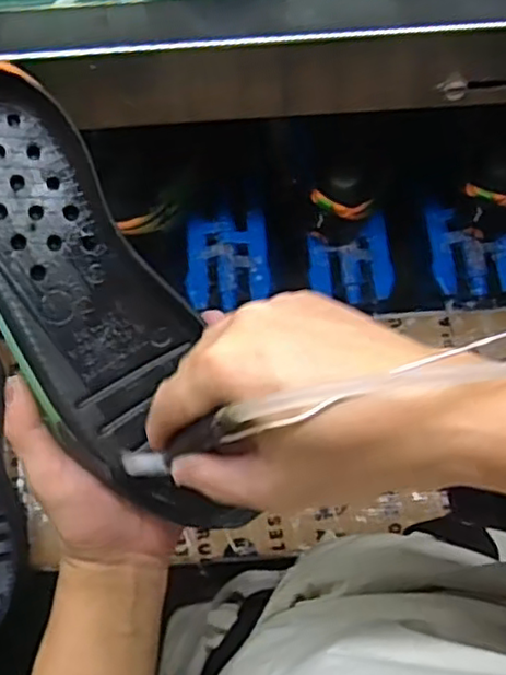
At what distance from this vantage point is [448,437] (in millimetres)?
268

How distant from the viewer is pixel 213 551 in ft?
2.38

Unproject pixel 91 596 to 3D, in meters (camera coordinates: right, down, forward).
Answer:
(-0.091, 0.146, 0.418)

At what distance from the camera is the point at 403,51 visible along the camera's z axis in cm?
91.3

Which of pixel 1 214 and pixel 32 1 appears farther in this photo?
pixel 32 1

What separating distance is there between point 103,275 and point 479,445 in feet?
0.78

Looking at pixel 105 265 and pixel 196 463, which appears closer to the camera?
pixel 196 463

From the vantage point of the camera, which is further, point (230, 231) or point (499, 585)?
point (230, 231)

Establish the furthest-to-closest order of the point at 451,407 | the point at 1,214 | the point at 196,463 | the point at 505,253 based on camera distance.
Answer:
1. the point at 505,253
2. the point at 1,214
3. the point at 196,463
4. the point at 451,407

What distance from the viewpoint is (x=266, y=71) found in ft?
2.83

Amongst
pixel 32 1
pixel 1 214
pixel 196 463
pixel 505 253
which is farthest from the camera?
pixel 505 253

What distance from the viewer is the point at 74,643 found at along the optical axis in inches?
16.39

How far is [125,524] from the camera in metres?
0.42

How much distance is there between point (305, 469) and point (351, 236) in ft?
1.92

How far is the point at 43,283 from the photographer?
40.7 centimetres

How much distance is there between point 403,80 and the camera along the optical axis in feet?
3.03

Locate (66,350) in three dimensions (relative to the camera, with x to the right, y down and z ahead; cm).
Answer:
(-10.6, 0.7, 41.2)

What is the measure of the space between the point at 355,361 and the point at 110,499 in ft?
0.66

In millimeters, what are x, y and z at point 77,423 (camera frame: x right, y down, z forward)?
(-99, 48, 410)

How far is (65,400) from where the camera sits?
40.9cm

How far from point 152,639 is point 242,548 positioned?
0.30m

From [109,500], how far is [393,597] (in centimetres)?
16.4

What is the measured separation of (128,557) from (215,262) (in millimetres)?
482
